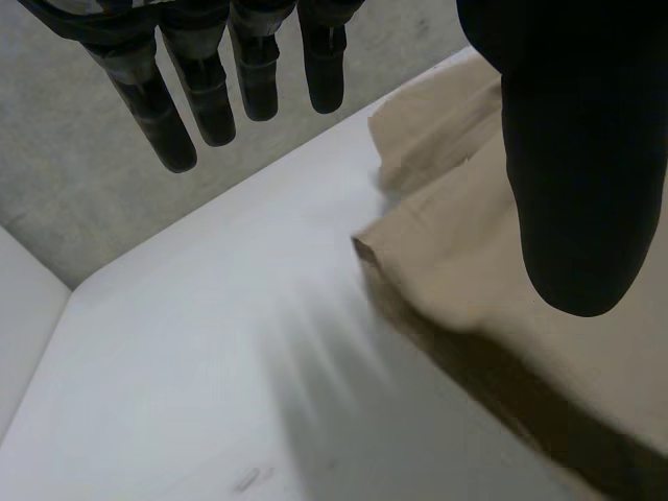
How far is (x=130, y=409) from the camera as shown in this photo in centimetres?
34.2

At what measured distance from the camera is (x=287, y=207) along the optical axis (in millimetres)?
542

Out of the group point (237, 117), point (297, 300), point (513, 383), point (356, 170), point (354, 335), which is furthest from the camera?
point (237, 117)

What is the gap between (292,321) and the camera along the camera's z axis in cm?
33.9

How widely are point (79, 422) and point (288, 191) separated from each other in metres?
0.366

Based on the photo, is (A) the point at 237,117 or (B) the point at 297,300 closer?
(B) the point at 297,300

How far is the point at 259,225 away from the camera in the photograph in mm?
535

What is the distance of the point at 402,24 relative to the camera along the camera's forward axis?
724mm

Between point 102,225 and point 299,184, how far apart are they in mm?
360

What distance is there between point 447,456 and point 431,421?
0.021 metres

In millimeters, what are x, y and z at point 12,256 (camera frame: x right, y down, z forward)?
(-484, 3, 609)

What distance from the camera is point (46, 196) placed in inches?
25.44

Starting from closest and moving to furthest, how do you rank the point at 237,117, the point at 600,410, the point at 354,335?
the point at 600,410, the point at 354,335, the point at 237,117

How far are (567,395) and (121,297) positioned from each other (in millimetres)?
540

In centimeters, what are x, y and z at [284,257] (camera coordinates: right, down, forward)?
(-5.4, 0.4, 43.5)

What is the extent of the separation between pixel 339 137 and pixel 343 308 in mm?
431

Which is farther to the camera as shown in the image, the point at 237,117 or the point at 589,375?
the point at 237,117

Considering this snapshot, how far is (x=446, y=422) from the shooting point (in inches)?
8.37

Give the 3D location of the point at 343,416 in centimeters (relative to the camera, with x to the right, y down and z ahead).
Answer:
(0.5, 9.7, 24.3)

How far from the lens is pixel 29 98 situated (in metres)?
0.590

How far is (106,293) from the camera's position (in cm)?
59.5

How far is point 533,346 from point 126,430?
306 millimetres

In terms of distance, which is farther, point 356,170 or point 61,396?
point 356,170
